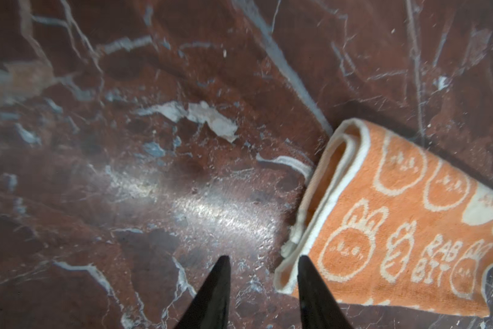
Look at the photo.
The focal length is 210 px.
Aligning the TCP with the towel seen at [404, 232] requires a shift to the right.
In the pointing direction, the distance still to close between the jaws and the towel seen at [404, 232] is 0.06 meters.
